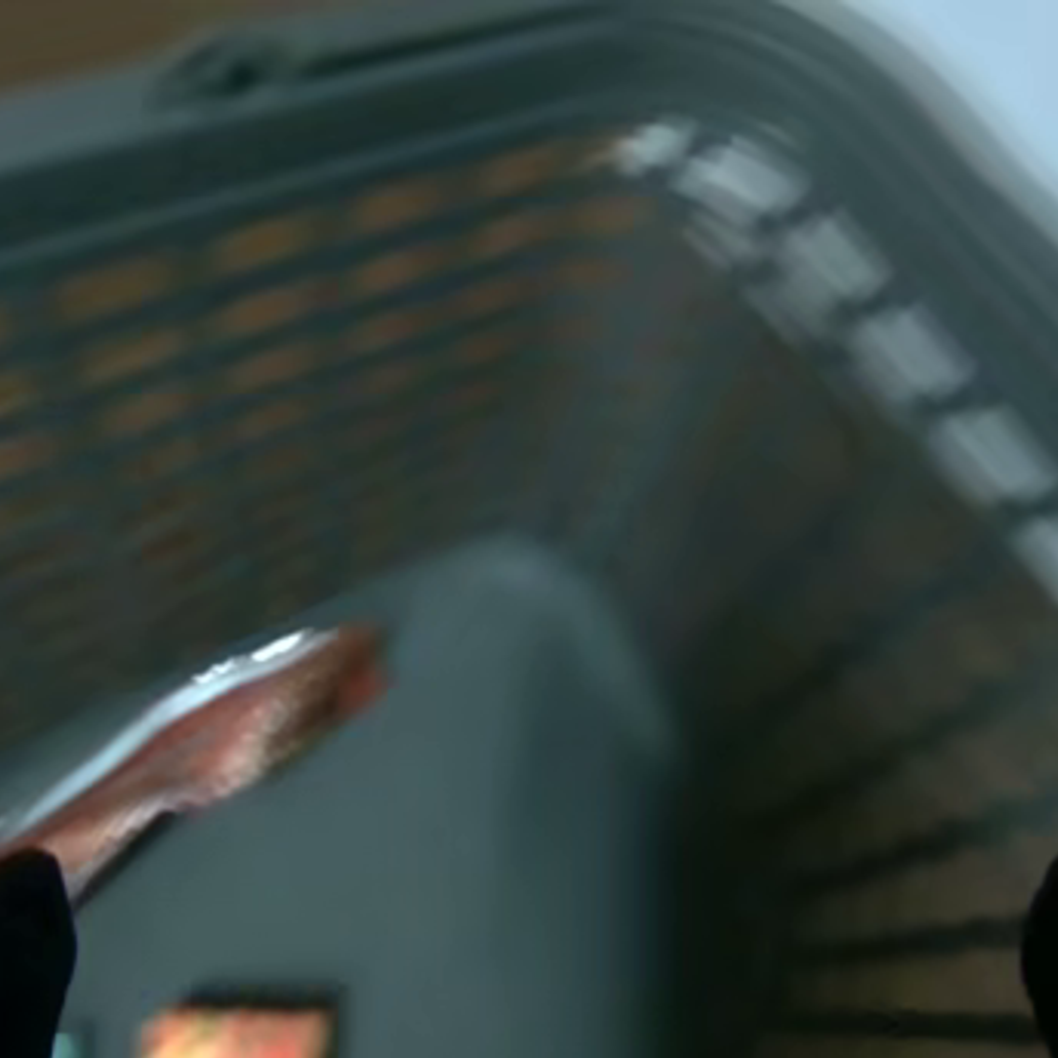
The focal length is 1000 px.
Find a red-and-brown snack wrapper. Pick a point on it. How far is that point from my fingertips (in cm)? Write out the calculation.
Where the fingertips would meet: at (532, 909), depth: about 9.5 cm
Red-and-brown snack wrapper: at (216, 739), depth: about 37.5 cm
Forward = object depth - fingertip depth = 37.5 - 9.5 = 28.0 cm
Right of the fingertips: about -12.1 cm
Down from the fingertips: about 3.5 cm
Distance = sqrt(forward^2 + right^2 + down^2) = sqrt(28.0^2 + (-12.1)^2 + 3.5^2) = 30.7 cm
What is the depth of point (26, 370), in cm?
22.4
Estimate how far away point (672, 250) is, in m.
0.284
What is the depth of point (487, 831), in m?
0.390
